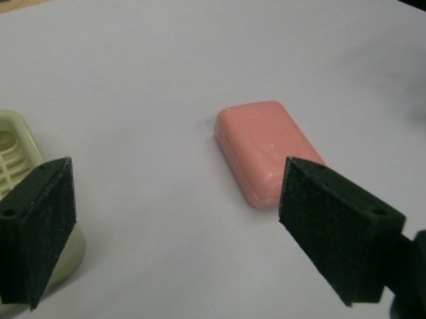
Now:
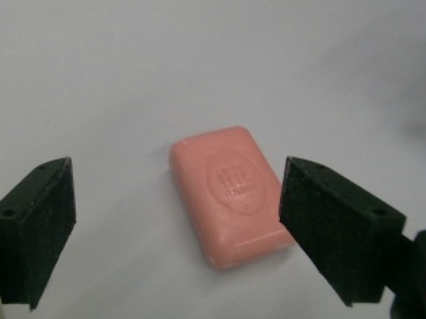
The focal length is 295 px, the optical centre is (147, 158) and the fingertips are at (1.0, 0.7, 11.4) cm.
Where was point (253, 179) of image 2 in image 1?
[288, 137]
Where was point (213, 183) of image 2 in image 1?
[256, 139]
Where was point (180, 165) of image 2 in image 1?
[227, 126]
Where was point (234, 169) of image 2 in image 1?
[272, 130]
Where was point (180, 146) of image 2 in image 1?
[226, 112]
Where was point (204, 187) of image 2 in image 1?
[249, 141]
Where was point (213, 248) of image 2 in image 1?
[257, 185]
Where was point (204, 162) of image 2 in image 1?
[248, 124]
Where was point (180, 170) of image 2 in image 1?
[227, 131]
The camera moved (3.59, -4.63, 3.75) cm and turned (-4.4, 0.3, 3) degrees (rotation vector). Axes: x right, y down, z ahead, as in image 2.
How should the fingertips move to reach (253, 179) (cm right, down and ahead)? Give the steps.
Match in image 1: (288, 137)
Lens distortion: small
Corrected for the turn = (288, 137) rotated by (4.4, -0.3, -3) degrees = (286, 107)
Shift in y = 107 - 179 = -72 px
Pixels from centre = 107 - 158 = -51 px
Depth = (focal length * move down - pixels from centre * move ahead) / shift = (295 * (-4.63) - (-51) * 3.75) / (-72) = (-1365.85 - (-191.25)) / (-72) = -1174.6 / (-72) = 16.3 cm
Right of the camera = (x - centre x) * depth / focal length = (253 - 147) * 16.3 / 295 = 5.9 cm
Down from the camera = (y - centre y) * depth / focal length = (179 - 158) * 16.3 / 295 = 1.2 cm
Offset = (right, down, depth) - fingertips = (5.9, 1.2, 16.3) - (1.0, 0.7, 11.4) = (4.9, 0.5, 4.9) cm
Is that point where the fingertips would close? no
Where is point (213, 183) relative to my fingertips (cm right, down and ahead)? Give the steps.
Match in image 1: (256, 139)
Lens distortion: small
Corrected for the turn = (256, 139) rotated by (4.4, -0.3, -3) degrees = (253, 110)
Shift in y = 110 - 183 = -73 px
Pixels from centre = 110 - 158 = -48 px
Depth = (focal length * move down - pixels from centre * move ahead) / shift = (295 * (-4.63) - (-48) * 3.75) / (-73) = (-1365.85 - (-180)) / (-73) = -1185.85 / (-73) = 16.2 cm
Right of the camera = (x - centre x) * depth / focal length = (213 - 147) * 16.2 / 295 = 3.6 cm
Down from the camera = (y - centre y) * depth / focal length = (183 - 158) * 16.2 / 295 = 1.4 cm
Offset = (right, down, depth) - fingertips = (3.6, 1.4, 16.2) - (1.0, 0.7, 11.4) = (2.6, 0.7, 4.8) cm
Is that point where the fingertips would close? no
